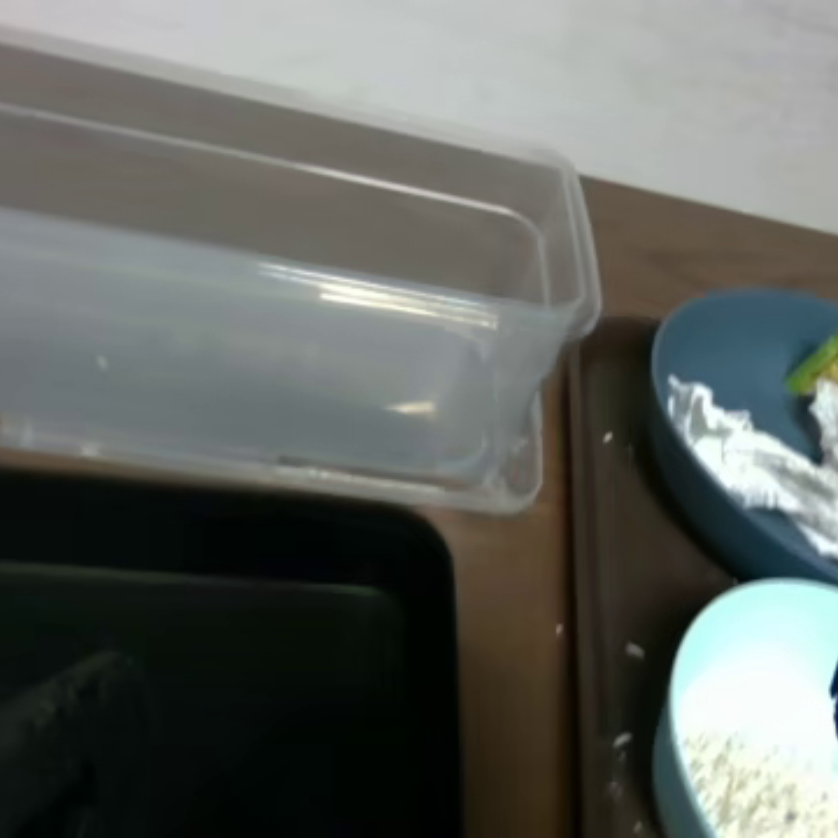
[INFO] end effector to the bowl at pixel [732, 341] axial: 32.0 cm
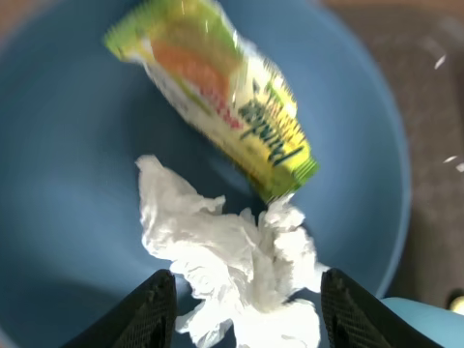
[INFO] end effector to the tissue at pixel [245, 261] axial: 4.6 cm
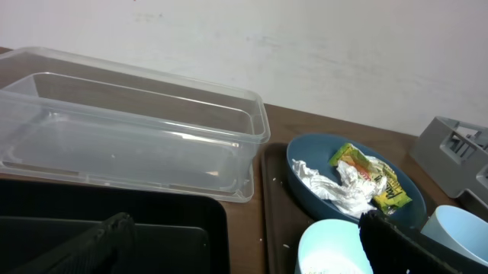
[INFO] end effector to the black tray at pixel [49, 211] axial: 11.5 cm
